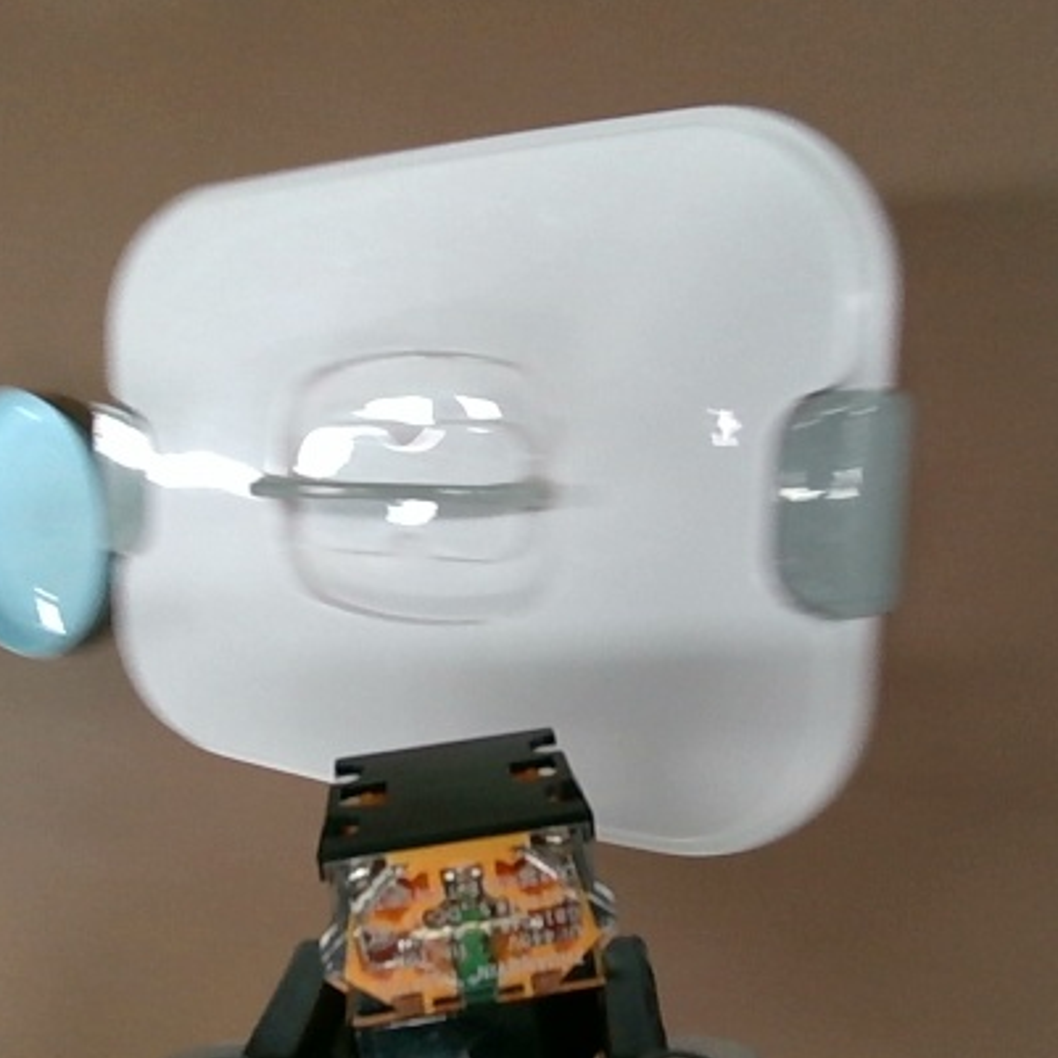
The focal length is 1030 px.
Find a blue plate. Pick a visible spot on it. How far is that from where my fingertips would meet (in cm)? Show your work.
Where the fingertips would meet: pixel (468, 990), depth ~ 16.4 cm
Blue plate: pixel (22, 507), depth ~ 71.5 cm
Forward = object depth - fingertip depth = 71.5 - 16.4 = 55.1 cm
Right of the fingertips ~ -35.1 cm
Down from the fingertips ~ -13.8 cm
Distance = sqrt(forward**2 + right**2 + down**2) = sqrt(55.1**2 + (-35.1)**2 + (-13.8)**2) = 66.8 cm
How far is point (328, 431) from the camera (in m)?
0.391
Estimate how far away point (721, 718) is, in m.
0.328
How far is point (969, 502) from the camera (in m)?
0.421
